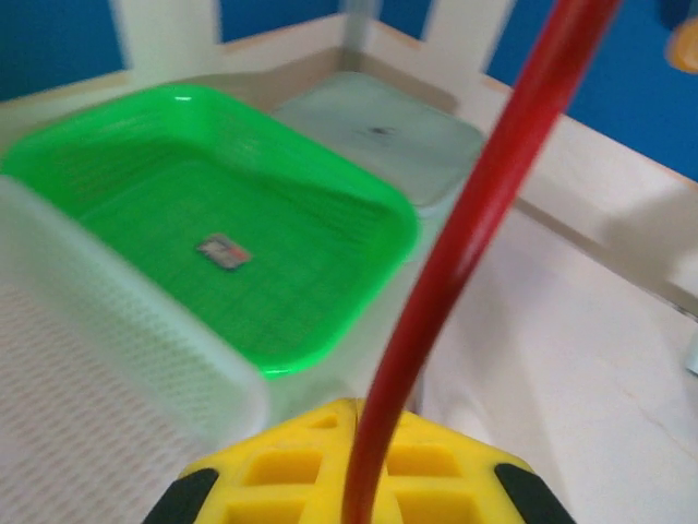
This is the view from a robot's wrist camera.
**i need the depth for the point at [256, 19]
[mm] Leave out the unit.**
578

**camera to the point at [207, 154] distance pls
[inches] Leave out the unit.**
22.6

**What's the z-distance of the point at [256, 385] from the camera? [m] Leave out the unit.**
0.293

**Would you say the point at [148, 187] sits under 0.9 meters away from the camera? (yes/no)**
Yes.

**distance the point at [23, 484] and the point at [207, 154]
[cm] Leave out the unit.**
40.6

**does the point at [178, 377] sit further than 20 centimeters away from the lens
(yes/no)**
Yes.

